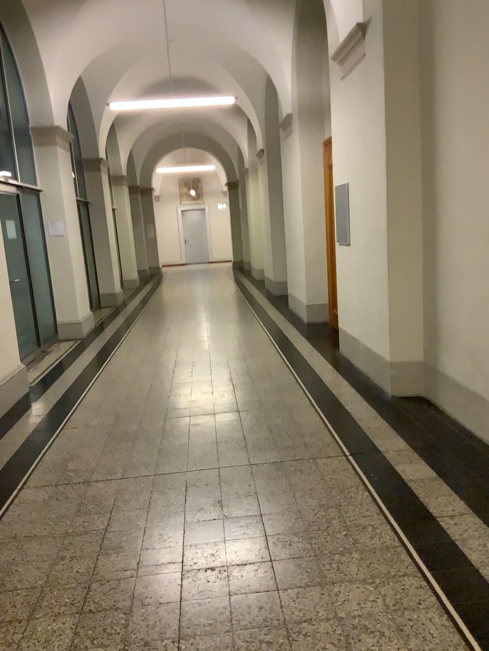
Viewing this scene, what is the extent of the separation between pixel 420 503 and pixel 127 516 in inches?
60.2

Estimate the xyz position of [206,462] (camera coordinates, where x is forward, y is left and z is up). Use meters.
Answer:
(3.47, 0.24, -0.93)

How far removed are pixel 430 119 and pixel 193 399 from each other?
2.92 m

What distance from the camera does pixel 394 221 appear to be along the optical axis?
14.0 feet

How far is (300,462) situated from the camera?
3377 millimetres

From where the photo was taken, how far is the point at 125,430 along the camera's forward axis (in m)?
4.12

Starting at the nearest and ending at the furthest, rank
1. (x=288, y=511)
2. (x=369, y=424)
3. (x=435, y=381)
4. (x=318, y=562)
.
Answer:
(x=318, y=562)
(x=288, y=511)
(x=369, y=424)
(x=435, y=381)

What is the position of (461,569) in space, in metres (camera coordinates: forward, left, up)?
(2.26, -0.91, -1.05)

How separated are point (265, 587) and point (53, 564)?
0.99 meters

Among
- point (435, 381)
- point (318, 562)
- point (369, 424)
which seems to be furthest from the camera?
point (435, 381)

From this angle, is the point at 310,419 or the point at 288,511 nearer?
the point at 288,511

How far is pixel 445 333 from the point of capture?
3975mm

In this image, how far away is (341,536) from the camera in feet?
8.39

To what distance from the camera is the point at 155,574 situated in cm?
237

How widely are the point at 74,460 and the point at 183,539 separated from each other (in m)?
1.31

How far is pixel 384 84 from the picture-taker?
4.12 meters

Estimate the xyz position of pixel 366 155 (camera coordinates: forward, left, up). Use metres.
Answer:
(4.60, -1.05, 1.39)

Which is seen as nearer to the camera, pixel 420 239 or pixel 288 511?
pixel 288 511

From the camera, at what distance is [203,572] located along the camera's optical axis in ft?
7.77

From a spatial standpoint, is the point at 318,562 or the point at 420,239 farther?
the point at 420,239

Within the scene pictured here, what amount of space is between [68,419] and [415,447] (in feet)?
8.84

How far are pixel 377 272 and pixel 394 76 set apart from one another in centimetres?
154

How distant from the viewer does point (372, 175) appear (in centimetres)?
456
